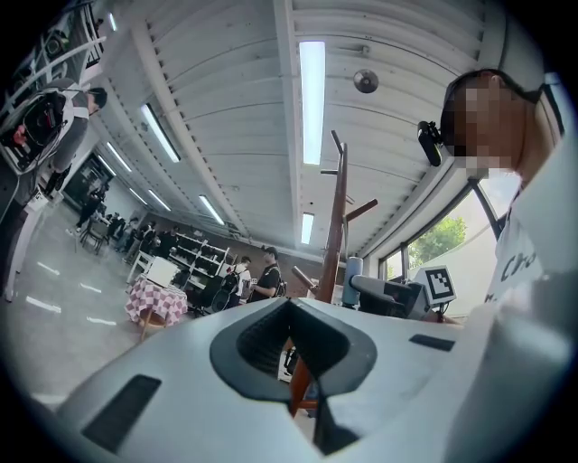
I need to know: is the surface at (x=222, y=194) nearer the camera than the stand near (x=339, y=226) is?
No.
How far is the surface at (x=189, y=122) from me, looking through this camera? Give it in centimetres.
Approx. 163.2 cm.
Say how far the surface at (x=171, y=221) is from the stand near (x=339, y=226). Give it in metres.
Approx. 6.664 m.
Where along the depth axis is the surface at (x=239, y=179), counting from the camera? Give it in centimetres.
Approx. 263.5 cm.
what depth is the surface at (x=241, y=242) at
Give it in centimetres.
Approx. 474.9 cm.
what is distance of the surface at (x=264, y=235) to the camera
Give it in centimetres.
Approx. 467.2 cm.
